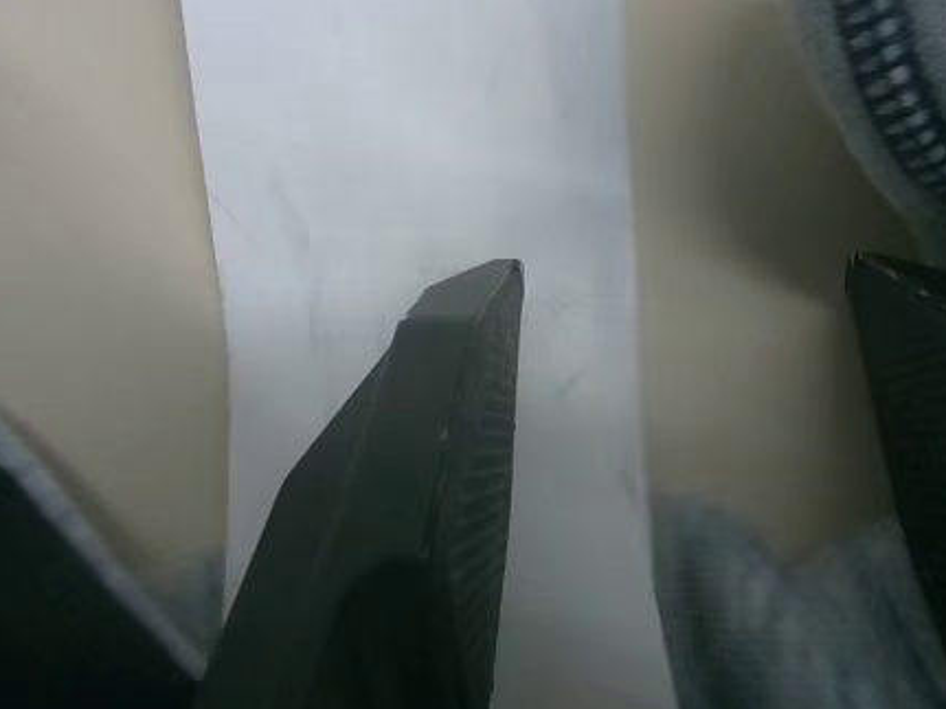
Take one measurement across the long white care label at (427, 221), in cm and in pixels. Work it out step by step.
True size ≈ 5.0 cm
Opposite edges: (214, 243), (631, 202)
Size in the image = √((631 - 214)² + (243 - 202)²) = 419 px
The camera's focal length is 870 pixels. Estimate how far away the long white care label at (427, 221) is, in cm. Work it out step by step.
Distance = focal length × true size / size in the image = 870 × 5.0 / 419 = 10.4 cm
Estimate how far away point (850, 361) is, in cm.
9.9
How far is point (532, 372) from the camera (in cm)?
9.9
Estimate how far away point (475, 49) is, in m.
0.110
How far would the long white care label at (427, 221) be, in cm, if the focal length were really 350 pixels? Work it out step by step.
Distance = focal length × true size / size in the image = 350 × 5.0 / 419 = 4.2 cm
